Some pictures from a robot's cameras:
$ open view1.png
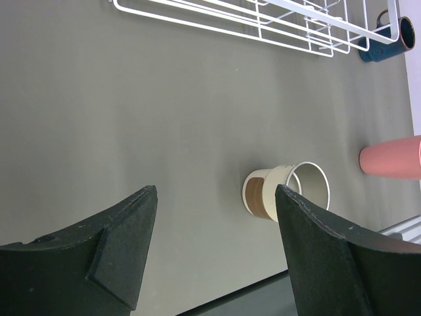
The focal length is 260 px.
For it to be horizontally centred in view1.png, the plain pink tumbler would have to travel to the left.
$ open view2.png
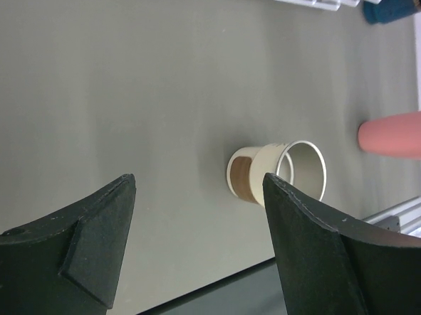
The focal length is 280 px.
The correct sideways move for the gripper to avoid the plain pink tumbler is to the left.
